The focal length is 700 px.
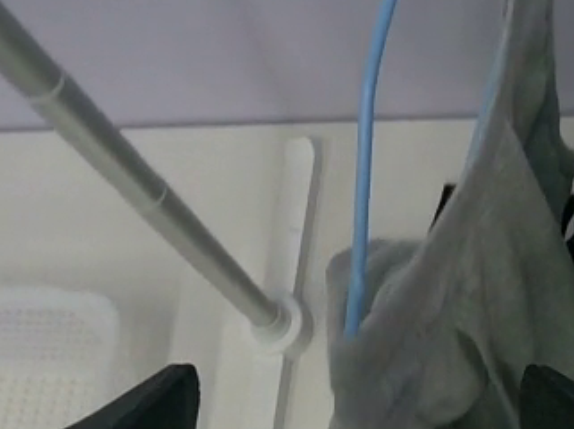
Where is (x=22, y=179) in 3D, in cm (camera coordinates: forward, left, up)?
(79.4, 28.2, 3.5)

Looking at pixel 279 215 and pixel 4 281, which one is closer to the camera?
pixel 279 215

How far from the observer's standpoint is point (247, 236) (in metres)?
0.67

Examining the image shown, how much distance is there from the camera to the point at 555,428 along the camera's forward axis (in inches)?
4.60

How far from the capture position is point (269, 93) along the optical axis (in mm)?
679

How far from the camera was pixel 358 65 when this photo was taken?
615 millimetres

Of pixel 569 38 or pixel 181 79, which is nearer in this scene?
pixel 569 38

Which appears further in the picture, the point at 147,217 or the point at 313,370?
the point at 313,370

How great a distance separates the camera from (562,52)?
0.55m

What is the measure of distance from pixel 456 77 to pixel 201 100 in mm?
251

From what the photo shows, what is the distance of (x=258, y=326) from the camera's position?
1.878ft

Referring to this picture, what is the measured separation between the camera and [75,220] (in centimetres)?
74.4

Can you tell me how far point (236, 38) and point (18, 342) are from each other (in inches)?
12.88

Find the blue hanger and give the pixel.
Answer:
[367,111]

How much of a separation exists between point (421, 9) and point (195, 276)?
0.31 metres

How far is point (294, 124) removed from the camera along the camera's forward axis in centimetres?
71.4

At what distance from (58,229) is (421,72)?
0.40 m

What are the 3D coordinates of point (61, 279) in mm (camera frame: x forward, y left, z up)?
(715, 221, -66)
